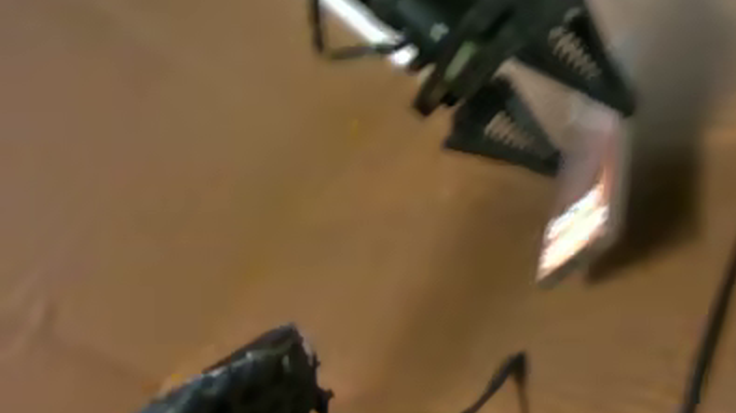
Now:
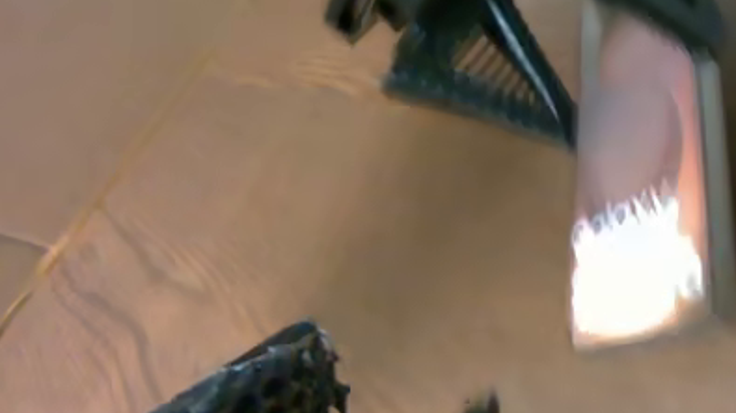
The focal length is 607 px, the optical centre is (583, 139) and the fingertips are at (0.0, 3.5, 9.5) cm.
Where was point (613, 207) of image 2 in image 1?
[569, 208]
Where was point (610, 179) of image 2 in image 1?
[570, 192]
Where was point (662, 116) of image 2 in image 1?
[600, 151]
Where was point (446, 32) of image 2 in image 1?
[484, 111]
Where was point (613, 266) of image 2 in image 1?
[564, 233]
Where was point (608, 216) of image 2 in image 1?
[566, 214]
